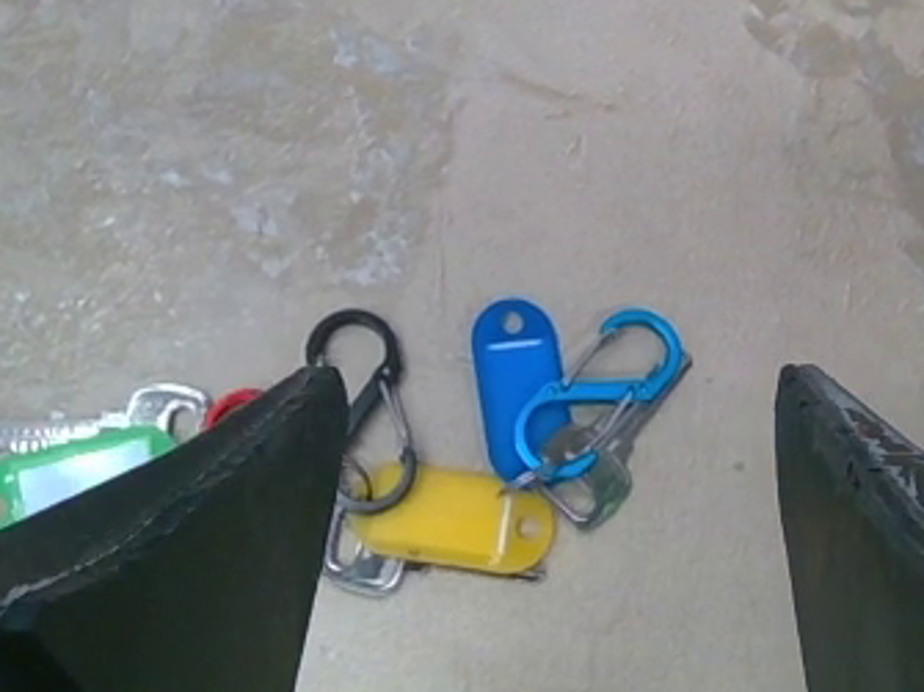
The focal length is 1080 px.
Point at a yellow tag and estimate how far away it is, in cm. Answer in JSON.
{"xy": [473, 525], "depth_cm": 25.6}
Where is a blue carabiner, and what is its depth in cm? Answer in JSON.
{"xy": [633, 392], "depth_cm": 26.9}
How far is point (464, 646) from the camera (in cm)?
25.1
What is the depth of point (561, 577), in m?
0.259
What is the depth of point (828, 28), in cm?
32.0
